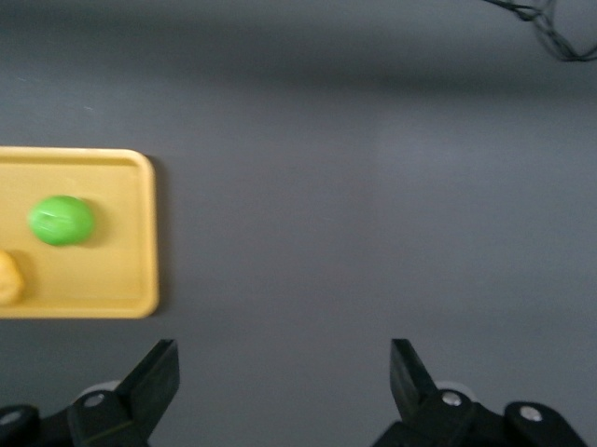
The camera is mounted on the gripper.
(1) Guess how far point 328,361 is from the lens.
Solution: That's 24.8 in.
(2) Measure the straight-line distance from point 194,203 to point 273,367.
Solution: 12.3 in
(3) What's the depth of point 194,203 in this frame?
Solution: Estimated at 23.0 in.
(4) Please report the distance between the lens and point 355,201.
Solution: About 23.6 in.
(5) How far does point 213,345 lie from the point of view of this shot?
Solution: The depth is 24.2 in.
(6) What's the camera's distance to point 250,341?
Solution: Approximately 24.3 in.
(7) In this picture, how far from the camera is point 273,367?
Solution: About 24.7 in from the camera.
(8) Estimate the camera's range to point 360,61.
Solution: Around 22.6 in.
